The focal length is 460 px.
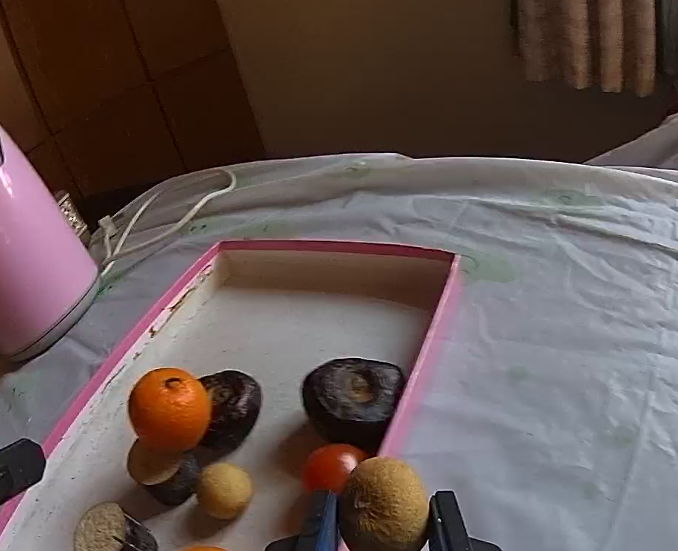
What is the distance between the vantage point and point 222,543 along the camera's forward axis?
0.171m

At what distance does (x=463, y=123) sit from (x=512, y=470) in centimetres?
122.9

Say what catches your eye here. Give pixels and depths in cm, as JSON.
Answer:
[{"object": "tablecloth", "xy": [644, 401], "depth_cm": 18.1}, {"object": "pink tray", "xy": [435, 330], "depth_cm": 21.8}, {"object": "brown kiwi", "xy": [383, 509], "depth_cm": 9.7}, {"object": "cherry tomato", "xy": [333, 465], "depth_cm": 16.8}]

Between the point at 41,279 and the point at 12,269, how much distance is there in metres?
0.032

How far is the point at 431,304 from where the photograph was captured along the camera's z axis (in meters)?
0.270

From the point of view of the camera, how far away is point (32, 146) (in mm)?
1003

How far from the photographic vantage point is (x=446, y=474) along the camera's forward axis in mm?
179

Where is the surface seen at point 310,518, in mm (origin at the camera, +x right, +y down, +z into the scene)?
(-8, 56, 95)

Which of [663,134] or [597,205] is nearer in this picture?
[597,205]

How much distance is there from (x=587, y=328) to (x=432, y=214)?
0.528ft

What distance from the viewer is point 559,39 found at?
0.811 m

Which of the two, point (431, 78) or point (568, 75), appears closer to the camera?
point (568, 75)

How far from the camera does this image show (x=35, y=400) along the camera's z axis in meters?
0.311

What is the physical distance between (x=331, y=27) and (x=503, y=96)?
1.922 feet

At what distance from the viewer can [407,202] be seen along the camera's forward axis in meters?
0.379

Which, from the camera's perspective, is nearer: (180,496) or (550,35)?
(180,496)

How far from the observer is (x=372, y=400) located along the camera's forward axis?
193 mm

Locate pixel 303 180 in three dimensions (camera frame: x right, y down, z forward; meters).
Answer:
(-0.036, -0.097, 0.451)
